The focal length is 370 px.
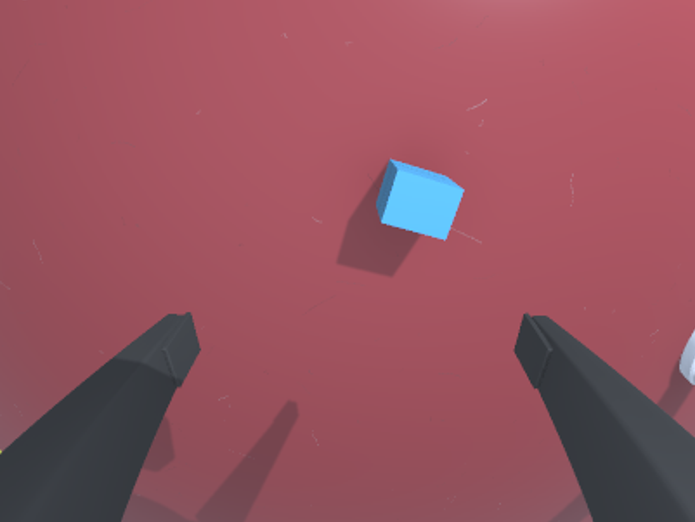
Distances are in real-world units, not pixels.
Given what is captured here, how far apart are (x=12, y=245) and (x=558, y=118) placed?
0.368 meters

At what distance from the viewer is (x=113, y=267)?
0.652 feet

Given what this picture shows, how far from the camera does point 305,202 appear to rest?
184mm

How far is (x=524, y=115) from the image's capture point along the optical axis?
0.164 metres

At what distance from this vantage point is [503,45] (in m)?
0.149

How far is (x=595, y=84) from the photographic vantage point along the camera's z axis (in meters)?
0.154

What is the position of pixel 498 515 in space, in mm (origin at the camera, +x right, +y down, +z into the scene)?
(174, 304, 336)

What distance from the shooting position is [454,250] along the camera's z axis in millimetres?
195

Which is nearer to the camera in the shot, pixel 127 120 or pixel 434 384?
pixel 127 120

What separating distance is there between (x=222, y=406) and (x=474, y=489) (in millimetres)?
254

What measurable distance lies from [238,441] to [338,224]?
0.198 metres

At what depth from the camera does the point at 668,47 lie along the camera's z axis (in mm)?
138

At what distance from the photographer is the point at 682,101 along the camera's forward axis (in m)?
0.152

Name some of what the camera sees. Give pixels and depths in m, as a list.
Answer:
- block (418,200): 0.153 m

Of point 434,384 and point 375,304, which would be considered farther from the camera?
point 434,384

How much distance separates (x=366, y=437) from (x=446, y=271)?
0.148m

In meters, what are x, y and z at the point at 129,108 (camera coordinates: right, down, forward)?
(-0.118, -0.080, 0.160)
